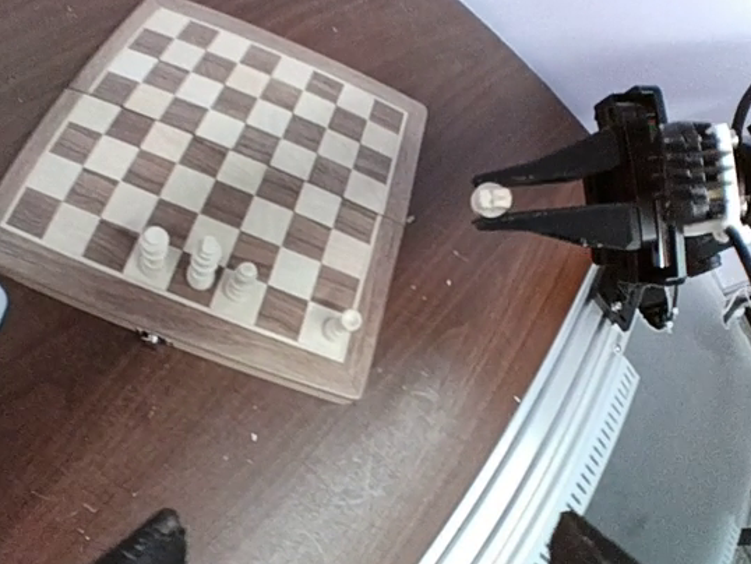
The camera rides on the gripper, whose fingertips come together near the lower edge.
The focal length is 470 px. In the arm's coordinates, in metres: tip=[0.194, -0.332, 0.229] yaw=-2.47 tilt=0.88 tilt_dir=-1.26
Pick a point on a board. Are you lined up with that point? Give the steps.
Board: pixel (204, 124)
Where the gripper would land if lowered straight down: (233, 494)
Gap right in the picture: about -0.058 m
Gap up in the picture: about 0.255 m
Picture right, in the arm's axes = (cos(yaw), sin(yaw)) = (cos(-2.47), sin(-2.47)) = (-0.783, -0.622)
Picture up, in the arm's axes = (-sin(yaw), cos(yaw)) = (0.622, -0.783)
Move = gap right * picture right + gap up * picture up = -0.058 * (-0.783, -0.622) + 0.255 * (0.622, -0.783) = (0.204, -0.164) m
Goal = tip + move = (0.194, -0.332) + (0.204, -0.164) = (0.398, -0.496) m
Distance to move = sqrt(0.204^2 + (-0.164)^2) = 0.262 m
Lined up (within 0.02 m)? 0.262 >= 0.02, so no
